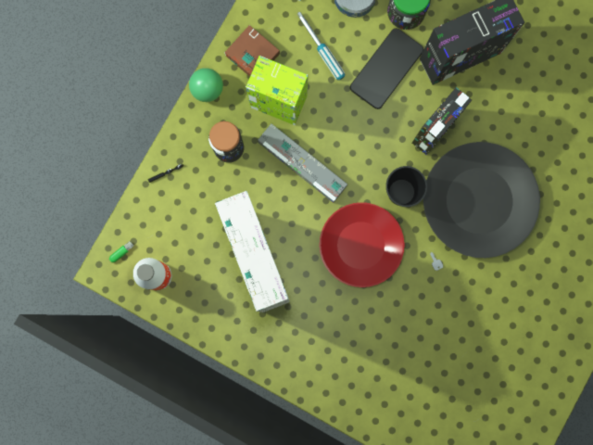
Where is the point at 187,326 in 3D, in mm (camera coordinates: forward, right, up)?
(1808, -211, -202)

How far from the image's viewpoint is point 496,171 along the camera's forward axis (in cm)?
183.5

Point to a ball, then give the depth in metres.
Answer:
(206,84), 1.790 metres

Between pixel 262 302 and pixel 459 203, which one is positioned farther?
pixel 459 203

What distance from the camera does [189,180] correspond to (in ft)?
6.03

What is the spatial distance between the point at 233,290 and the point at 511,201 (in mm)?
572

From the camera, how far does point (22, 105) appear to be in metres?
2.61

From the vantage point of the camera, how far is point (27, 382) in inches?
99.57

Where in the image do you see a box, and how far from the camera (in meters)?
(250, 50), 1.837 meters

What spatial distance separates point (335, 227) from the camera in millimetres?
1817

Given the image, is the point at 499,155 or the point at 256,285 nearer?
the point at 256,285

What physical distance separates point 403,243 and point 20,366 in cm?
125.5

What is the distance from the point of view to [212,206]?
6.012ft

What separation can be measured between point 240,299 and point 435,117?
0.51 metres

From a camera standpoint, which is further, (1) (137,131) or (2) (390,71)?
(1) (137,131)

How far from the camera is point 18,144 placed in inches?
102.20

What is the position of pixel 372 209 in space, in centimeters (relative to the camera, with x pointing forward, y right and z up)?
(181.2, 14.9, 2.6)

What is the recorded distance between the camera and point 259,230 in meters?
1.51

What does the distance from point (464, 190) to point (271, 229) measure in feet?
1.27
